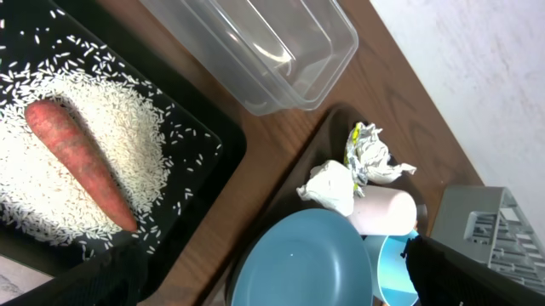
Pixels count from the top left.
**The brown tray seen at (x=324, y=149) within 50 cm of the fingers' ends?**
Yes.

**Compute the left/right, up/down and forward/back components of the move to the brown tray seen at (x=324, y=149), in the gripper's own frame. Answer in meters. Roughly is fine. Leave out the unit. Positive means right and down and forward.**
0.07, 0.10, 0.29

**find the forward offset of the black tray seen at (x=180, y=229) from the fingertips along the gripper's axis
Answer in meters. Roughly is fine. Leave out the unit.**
0.14

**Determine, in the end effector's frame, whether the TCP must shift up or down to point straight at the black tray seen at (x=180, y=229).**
down

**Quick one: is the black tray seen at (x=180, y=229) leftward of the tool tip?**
Yes.

